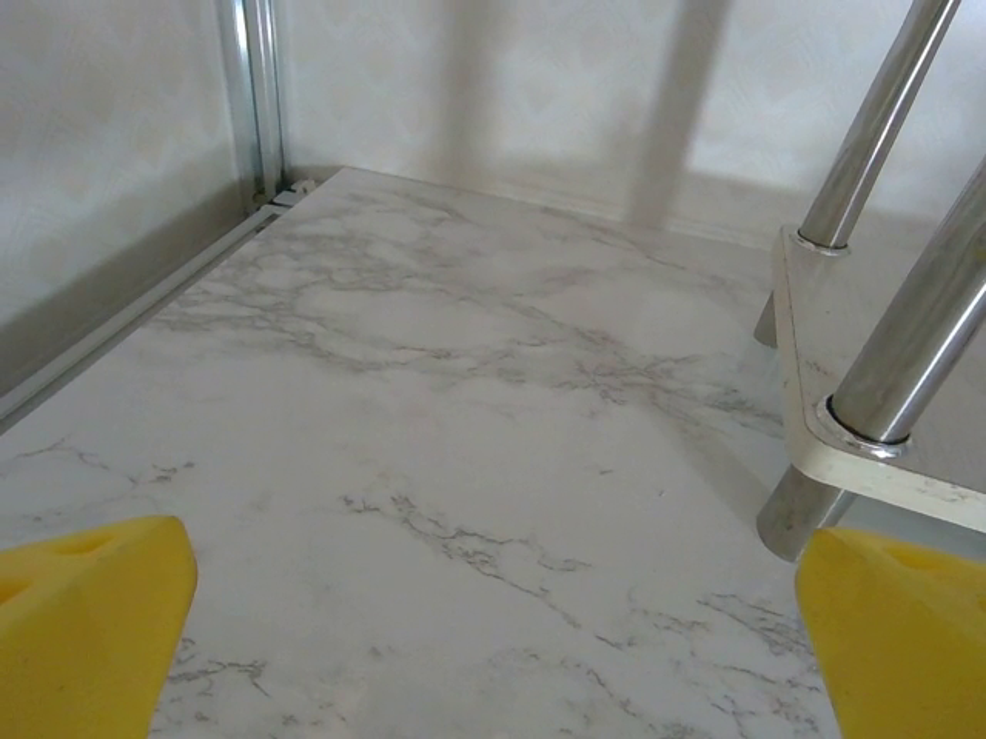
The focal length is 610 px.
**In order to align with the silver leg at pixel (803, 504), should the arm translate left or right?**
right

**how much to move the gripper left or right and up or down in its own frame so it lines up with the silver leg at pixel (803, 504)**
right 11.4 cm / down 8.3 cm

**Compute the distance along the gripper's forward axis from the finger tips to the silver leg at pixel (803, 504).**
10.4 cm

